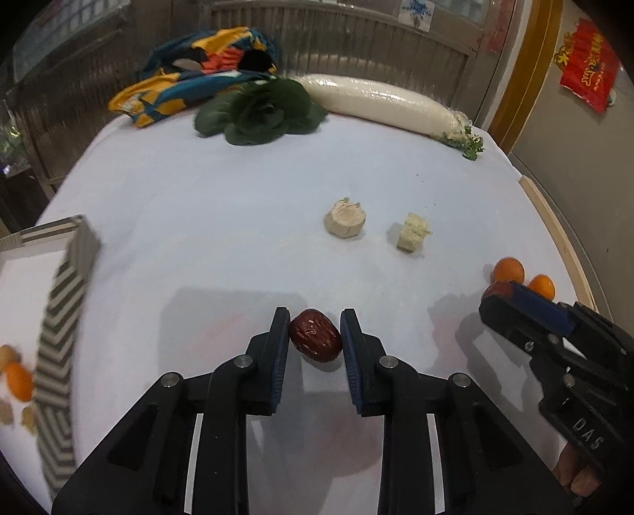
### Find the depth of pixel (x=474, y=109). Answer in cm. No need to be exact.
Pixel (x=474, y=109) sits about 47 centimetres away.

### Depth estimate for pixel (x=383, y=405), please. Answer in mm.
It's 65 millimetres away.

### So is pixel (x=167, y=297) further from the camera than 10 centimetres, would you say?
yes

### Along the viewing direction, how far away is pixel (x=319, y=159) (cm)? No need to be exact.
The depth is 25 centimetres.

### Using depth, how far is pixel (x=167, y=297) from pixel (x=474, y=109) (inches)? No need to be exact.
The distance is about 30 inches.

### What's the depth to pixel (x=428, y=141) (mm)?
Maybe 333 millimetres.

